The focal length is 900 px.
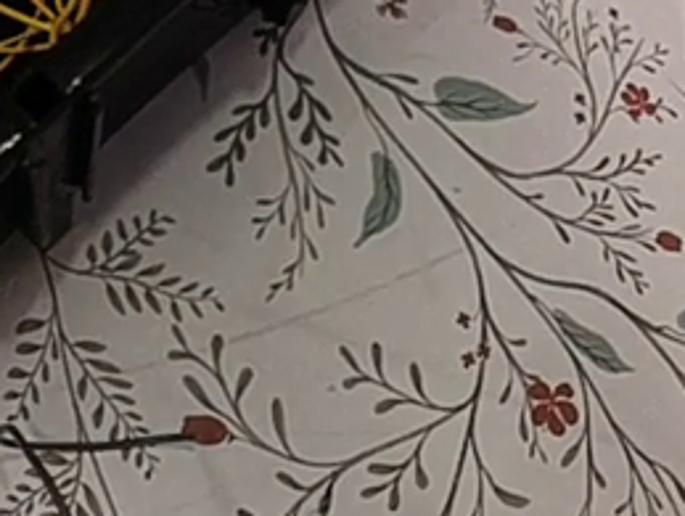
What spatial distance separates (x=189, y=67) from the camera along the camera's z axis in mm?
232

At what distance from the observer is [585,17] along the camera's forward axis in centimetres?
28.1

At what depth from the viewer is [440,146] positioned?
0.251 metres

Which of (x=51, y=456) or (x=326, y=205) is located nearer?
(x=51, y=456)

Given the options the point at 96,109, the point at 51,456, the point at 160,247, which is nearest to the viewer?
the point at 96,109

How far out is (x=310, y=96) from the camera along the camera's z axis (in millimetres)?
243

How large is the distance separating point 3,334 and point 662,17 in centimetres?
23.5

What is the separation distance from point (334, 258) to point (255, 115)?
1.71 inches

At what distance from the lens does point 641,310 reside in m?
0.256

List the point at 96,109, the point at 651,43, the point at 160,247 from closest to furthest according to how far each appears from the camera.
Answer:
1. the point at 96,109
2. the point at 160,247
3. the point at 651,43

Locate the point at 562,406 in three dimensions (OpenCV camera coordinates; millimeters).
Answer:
(60, 41, 240)

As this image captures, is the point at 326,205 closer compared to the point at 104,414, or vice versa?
the point at 104,414

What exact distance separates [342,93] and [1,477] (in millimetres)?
134

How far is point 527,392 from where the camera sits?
23.7 cm

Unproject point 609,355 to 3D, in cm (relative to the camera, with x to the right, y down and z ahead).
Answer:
(7.6, 2.8, 24.9)

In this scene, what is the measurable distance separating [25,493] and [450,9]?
182 mm

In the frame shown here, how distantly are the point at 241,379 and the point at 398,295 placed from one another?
0.155 ft

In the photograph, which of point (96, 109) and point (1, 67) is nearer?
point (96, 109)

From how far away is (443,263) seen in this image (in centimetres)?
24.1

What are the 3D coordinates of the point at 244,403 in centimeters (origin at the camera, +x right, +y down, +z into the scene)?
(-2.4, 3.5, 21.5)

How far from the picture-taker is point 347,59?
0.250m

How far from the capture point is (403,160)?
0.807ft
